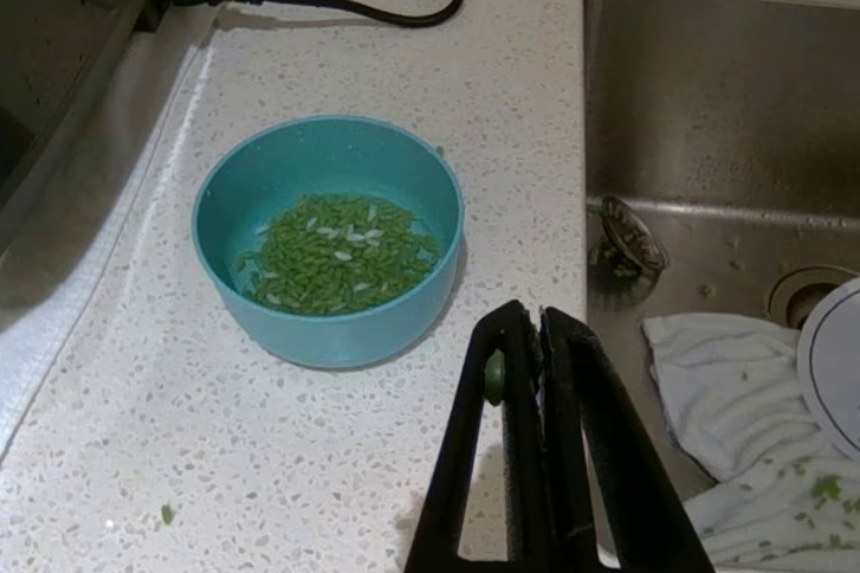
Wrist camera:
Please work out how wide the teal bowl is.
1) 115 mm
2) 274 mm
3) 74 mm
4) 177 mm
1) 115 mm
